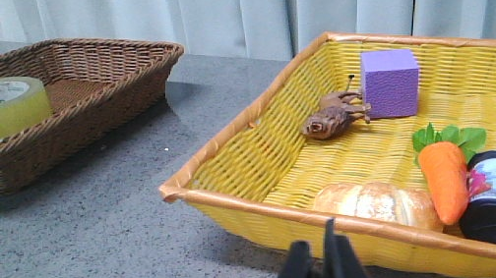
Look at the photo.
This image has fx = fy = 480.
To get to the yellow basket at pixel (x=257, y=177), does the brown toy animal need to travel up or down in the frame?

down

For a robot that picked up the yellow basket at pixel (x=257, y=177), which way would it carry it to reach the brown toy animal, left or right in the frame?

right

What horizontal direction, left or right, takes the toy carrot to the yellow basket at pixel (x=257, y=177) in this picture?

left

Horizontal direction for moving the purple cube at pixel (x=390, y=72) to the yellow basket at pixel (x=257, y=177)? (left/right)

left

With an aperture of 2.8 cm, is the gripper too narrow for the purple cube at pixel (x=390, y=72)? Answer yes or no.

Yes.

On the screen, which way vertically is the toy carrot from the purple cube at pixel (x=390, y=72)? Up or down?

down

